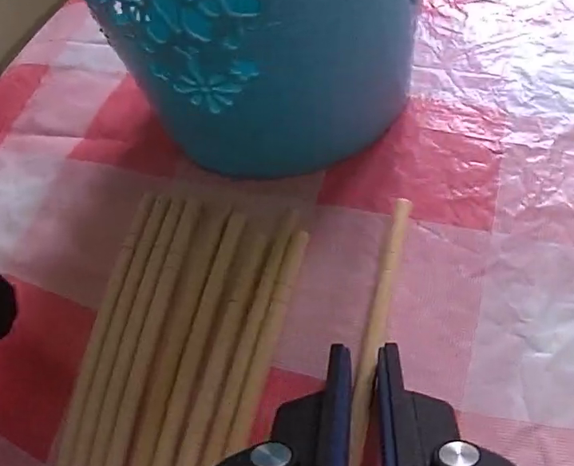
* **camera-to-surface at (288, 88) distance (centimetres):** 13.5
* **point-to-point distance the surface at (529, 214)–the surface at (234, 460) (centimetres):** 11.7
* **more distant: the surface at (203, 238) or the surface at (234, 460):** surface at (203, 238)
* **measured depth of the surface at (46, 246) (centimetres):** 17.7
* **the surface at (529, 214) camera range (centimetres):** 14.2
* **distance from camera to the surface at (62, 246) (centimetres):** 17.5
